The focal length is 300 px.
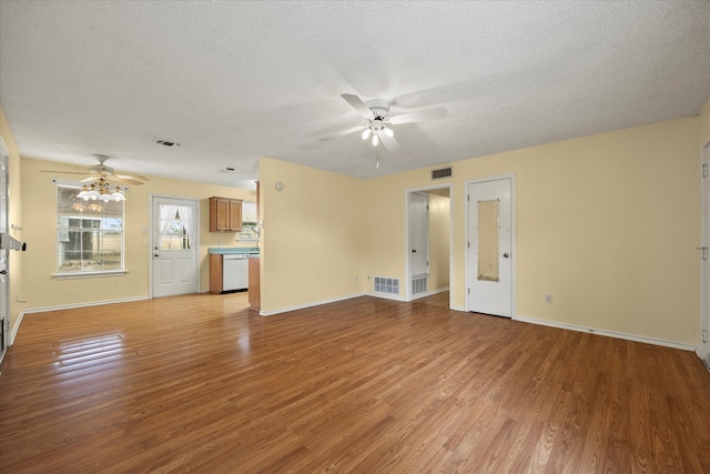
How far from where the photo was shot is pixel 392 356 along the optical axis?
10.0 feet

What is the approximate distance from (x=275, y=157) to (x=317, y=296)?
8.43 feet

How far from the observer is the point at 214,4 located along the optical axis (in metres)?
1.70

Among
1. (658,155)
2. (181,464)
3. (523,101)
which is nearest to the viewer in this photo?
(181,464)

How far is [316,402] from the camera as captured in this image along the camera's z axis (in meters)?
2.21

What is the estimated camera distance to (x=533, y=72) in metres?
2.36

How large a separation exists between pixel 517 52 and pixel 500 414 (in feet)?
8.30

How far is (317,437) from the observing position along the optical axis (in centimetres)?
182

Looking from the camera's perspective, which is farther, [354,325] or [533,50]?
[354,325]

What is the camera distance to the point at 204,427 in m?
1.91

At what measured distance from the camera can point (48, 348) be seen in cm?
331

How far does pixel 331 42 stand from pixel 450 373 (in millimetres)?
2811

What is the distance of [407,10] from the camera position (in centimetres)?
173

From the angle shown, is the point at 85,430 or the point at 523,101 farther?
the point at 523,101

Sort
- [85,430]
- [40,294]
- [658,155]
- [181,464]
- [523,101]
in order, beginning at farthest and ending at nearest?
1. [40,294]
2. [658,155]
3. [523,101]
4. [85,430]
5. [181,464]

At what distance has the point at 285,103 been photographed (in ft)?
9.54

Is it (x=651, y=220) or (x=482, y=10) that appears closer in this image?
(x=482, y=10)

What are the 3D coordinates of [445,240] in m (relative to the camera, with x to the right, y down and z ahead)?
(2.12, 0.08, 7.00)

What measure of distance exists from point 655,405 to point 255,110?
4.14 m

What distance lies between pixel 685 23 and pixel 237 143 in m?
4.28

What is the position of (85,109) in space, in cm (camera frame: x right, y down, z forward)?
(-272, -129, 301)

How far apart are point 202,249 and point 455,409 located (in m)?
6.54

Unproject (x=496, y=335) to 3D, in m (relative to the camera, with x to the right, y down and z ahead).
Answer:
(1.75, 1.22, 3.69)
